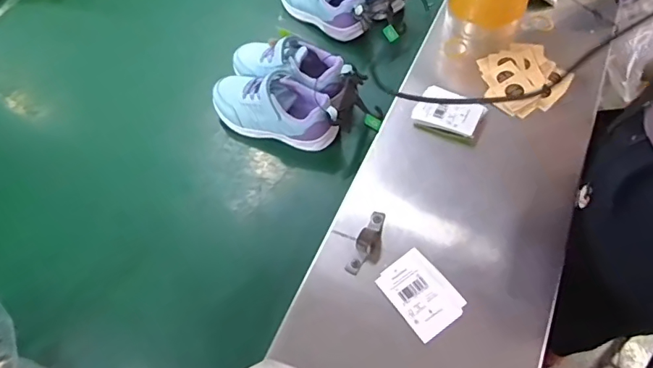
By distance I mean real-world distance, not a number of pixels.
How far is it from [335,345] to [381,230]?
0.130 meters

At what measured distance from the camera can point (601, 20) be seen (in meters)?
0.641

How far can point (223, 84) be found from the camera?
61.9 cm

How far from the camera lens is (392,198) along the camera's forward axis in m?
0.533

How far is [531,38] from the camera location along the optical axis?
67.2cm

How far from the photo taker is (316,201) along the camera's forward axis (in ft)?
1.879

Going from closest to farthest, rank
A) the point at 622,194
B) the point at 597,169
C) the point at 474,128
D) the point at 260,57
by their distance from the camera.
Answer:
the point at 622,194 < the point at 597,169 < the point at 474,128 < the point at 260,57

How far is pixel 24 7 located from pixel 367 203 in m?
0.750

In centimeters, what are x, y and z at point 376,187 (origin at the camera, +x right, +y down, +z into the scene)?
(5.9, 0.5, 54.4)

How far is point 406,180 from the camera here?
545 millimetres

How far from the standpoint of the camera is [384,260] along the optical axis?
1.615ft

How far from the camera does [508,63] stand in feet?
1.987

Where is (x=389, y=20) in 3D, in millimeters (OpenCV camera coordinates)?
(94, -241, 675)

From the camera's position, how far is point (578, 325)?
3.107ft

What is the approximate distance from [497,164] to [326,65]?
0.855 feet

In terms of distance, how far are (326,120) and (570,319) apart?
2.401 ft

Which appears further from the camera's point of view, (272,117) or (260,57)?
(260,57)

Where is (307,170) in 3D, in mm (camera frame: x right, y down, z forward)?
(-25, -18, 598)

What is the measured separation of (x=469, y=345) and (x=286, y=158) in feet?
1.043

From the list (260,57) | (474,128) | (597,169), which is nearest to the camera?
(597,169)

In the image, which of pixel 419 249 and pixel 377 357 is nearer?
pixel 377 357

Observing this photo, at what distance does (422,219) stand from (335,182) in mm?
127

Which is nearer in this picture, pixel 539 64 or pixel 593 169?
pixel 593 169
